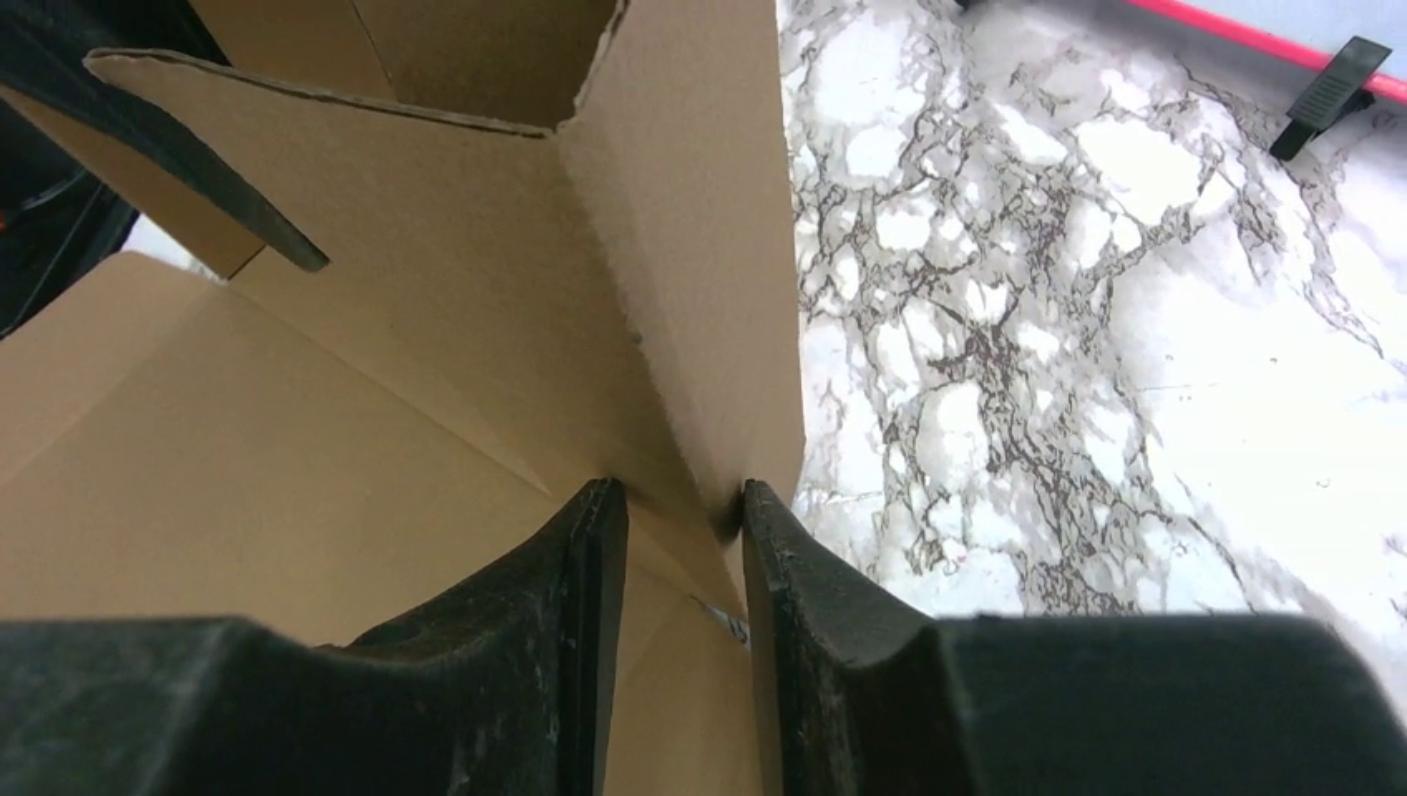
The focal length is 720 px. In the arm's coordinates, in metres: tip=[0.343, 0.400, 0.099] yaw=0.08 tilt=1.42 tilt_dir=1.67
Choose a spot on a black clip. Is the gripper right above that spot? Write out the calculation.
Black clip: pixel (1336, 95)
Spot straight below the gripper: (682, 493)
Offset right in the image: about 0.225 m
Offset up in the image: about 0.163 m
Image right, in the arm's axes = (cos(yaw), sin(yaw)) = (cos(0.08), sin(0.08)) = (0.997, 0.080)
Image up, in the arm's axes = (-sin(yaw), cos(yaw)) = (-0.080, 0.997)
Move = offset right * image right + offset up * image up = 0.225 * (0.997, 0.080) + 0.163 * (-0.080, 0.997) = (0.211, 0.181) m
New position = tip + move = (0.343, 0.400) + (0.211, 0.181) = (0.554, 0.581) m
Length of the move = sqrt(0.211^2 + 0.181^2) = 0.278 m
Lined up (within 0.02 m)? 0.278 >= 0.02, so no
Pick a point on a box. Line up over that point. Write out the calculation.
Box: pixel (301, 438)
Spot straight below the gripper: (682, 493)
Offset right in the image: about -0.155 m
Offset up in the image: about 0.066 m
Image right, in the arm's axes = (cos(yaw), sin(yaw)) = (cos(0.08), sin(0.08)) = (0.997, 0.080)
Image up, in the arm's axes = (-sin(yaw), cos(yaw)) = (-0.080, 0.997)
Move = offset right * image right + offset up * image up = -0.155 * (0.997, 0.080) + 0.066 * (-0.080, 0.997) = (-0.160, 0.053) m
New position = tip + move = (0.343, 0.400) + (-0.160, 0.053) = (0.183, 0.453) m
Length of the move = sqrt((-0.160)^2 + 0.053^2) = 0.169 m
Lined up already (within 0.02 m)? 0.169 >= 0.02, so no
